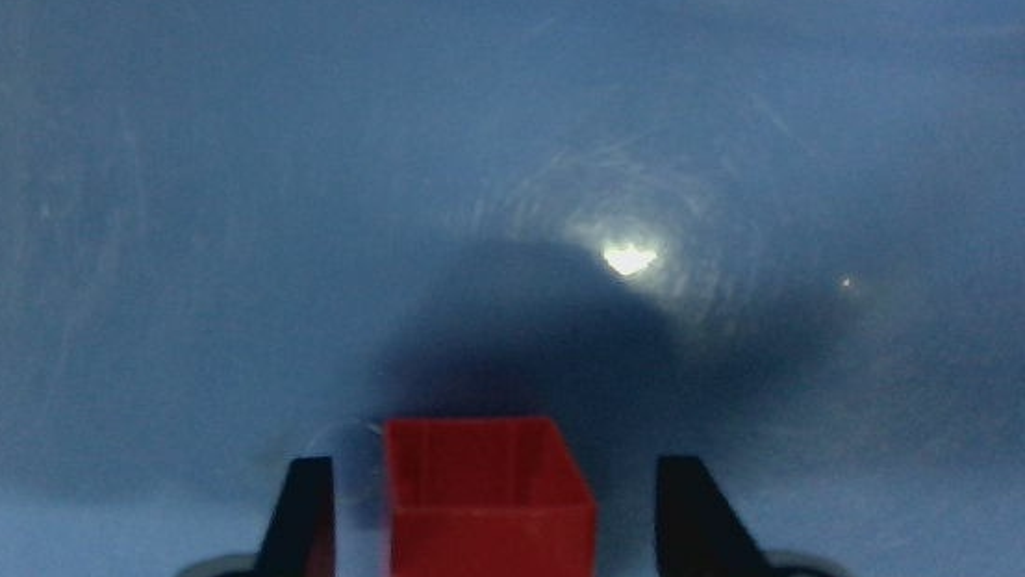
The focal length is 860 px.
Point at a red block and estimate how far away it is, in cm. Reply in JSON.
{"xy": [492, 498], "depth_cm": 14.0}
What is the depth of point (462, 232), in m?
0.155
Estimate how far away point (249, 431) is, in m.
0.156
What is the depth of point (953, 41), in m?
0.160
